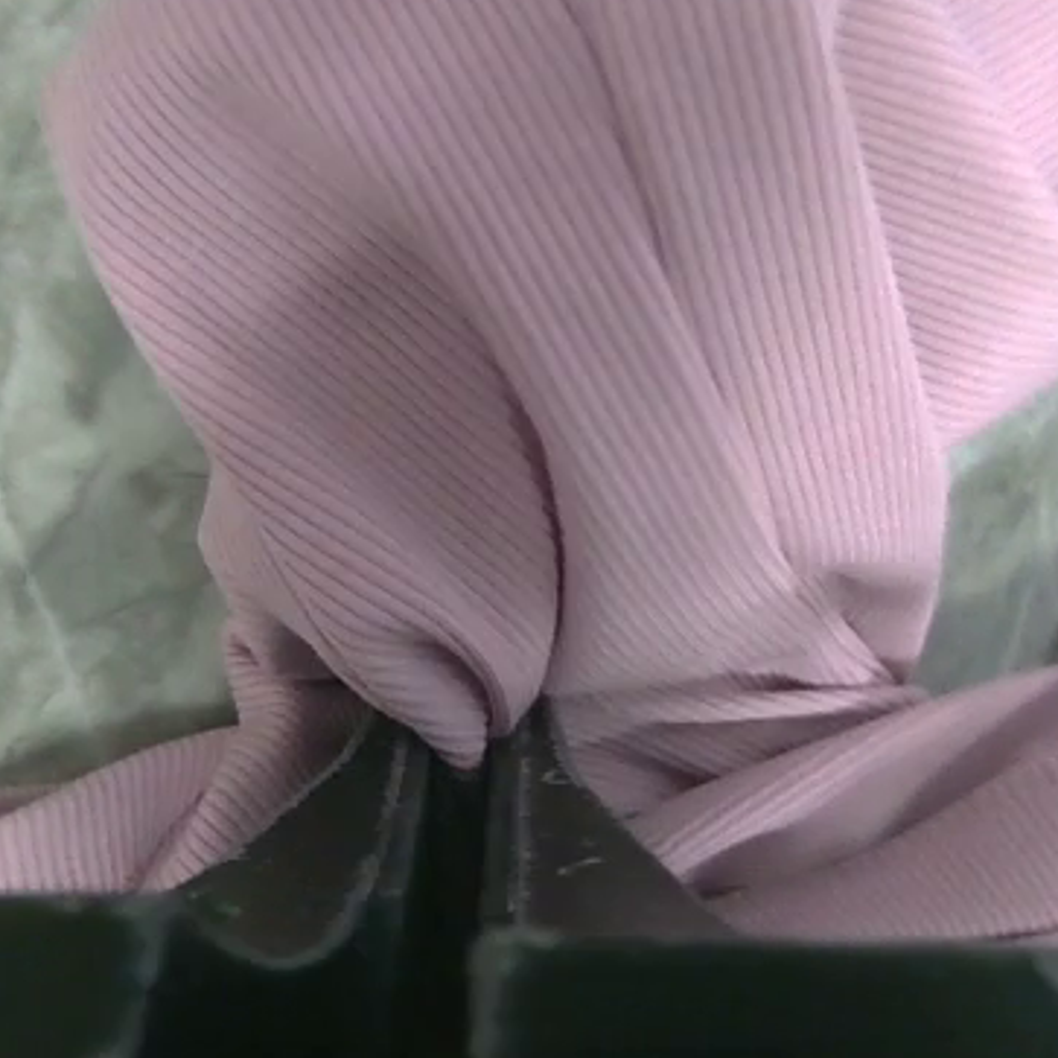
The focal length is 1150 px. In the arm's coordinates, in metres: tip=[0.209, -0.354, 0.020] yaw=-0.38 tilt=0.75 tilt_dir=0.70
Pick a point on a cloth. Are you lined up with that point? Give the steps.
Cloth: at (578, 234)
Going straight down, the gripper lands at: (458, 684)
Error right in the picture: about -0.005 m, after correcting for the viewing angle (in raw pixels, the point is right of the landing spot)
Error up in the picture: about 0.057 m
Picture right, in the arm's axes = (cos(yaw), sin(yaw)) = (cos(-0.38), sin(-0.38)) = (0.929, -0.371)
Picture up, in the arm's axes = (-sin(yaw), cos(yaw)) = (0.371, 0.929)
Move = error right * picture right + error up * picture up = -0.005 * (0.929, -0.371) + 0.057 * (0.371, 0.929) = (0.017, 0.055) m
Target = tip + move = (0.209, -0.354) + (0.017, 0.055) = (0.226, -0.299) m
Distance to move = sqrt(0.017^2 + 0.055^2) = 0.058 m
Lined up (within 0.02 m)? 0.058 >= 0.02, so no
